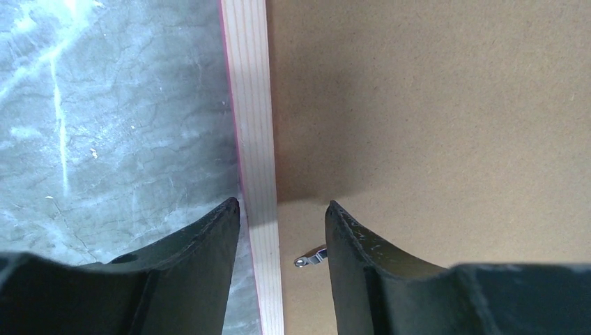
Prompt: Is there a small metal clip in view? (Y/N)
Response: Y

Prompt: I want to know how far the point at (398, 116) is from the camera.
Response: 0.144m

